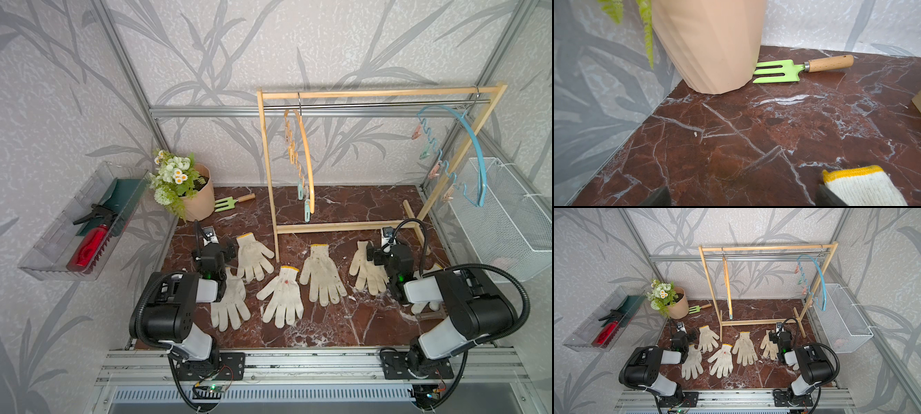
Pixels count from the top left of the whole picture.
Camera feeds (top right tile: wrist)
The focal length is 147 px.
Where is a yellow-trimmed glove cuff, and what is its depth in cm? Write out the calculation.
Position in the image: (850, 173)
Opposite edges: (823, 176), (883, 170)
Size in the image = √((883 − 823)² + (176 − 170)²) = 60 px
True size ≈ 6.7 cm
Depth = focal length × true size / size in the image = 147 × 6.7 / 60 = 16.4 cm
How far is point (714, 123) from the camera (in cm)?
23.1
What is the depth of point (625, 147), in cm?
21.5
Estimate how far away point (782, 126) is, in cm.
21.8
